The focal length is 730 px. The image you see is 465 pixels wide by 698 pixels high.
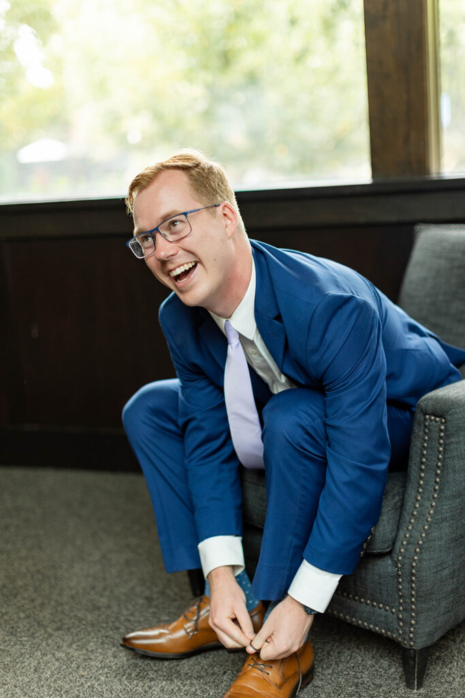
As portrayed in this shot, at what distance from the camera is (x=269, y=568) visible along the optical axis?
4.71 ft

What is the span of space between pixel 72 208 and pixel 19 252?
315 mm

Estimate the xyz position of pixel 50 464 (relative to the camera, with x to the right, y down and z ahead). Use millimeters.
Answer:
(-761, 481, 3057)

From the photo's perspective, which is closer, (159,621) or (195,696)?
(195,696)

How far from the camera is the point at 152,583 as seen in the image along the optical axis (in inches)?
80.5

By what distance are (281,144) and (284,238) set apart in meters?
0.38

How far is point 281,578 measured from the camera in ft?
4.71

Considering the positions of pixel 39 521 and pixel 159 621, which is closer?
pixel 159 621

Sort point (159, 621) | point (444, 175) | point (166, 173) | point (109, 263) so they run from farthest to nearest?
point (109, 263)
point (444, 175)
point (159, 621)
point (166, 173)

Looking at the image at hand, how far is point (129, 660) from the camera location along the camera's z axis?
1690 mm

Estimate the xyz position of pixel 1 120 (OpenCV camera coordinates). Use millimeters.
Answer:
(-954, -944, 3027)

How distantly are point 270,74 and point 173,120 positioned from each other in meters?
0.42

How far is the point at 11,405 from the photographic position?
10.0 feet

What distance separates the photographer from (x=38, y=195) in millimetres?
3025

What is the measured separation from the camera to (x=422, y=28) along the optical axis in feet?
7.47

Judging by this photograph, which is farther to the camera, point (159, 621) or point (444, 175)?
point (444, 175)

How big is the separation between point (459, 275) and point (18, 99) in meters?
1.99

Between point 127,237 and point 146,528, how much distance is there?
1.06 m

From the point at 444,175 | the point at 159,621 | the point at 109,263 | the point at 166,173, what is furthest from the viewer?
the point at 109,263

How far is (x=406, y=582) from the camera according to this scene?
4.77 feet

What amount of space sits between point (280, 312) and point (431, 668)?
83 centimetres

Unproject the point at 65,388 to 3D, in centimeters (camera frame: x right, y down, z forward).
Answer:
(-68, 16, 297)

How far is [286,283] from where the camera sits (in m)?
1.47
